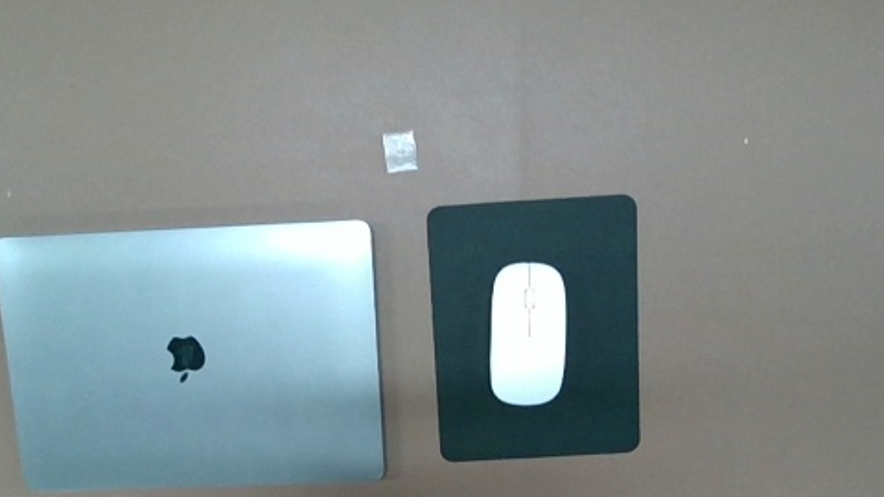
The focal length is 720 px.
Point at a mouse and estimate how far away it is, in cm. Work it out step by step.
Pixel: (529, 288)
Edges: (528, 262), (528, 405)
Apparent size = 405 − 262 = 143 px
True size ≈ 11.6 cm
Distance from the camera = focal length × true size ÷ apparent size = 720 × 11.6 ÷ 143 = 58.4 cm
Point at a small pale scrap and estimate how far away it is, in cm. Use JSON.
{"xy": [398, 144], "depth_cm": 55.1}
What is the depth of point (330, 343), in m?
0.572
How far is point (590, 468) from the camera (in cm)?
59.0
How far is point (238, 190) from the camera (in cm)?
56.1
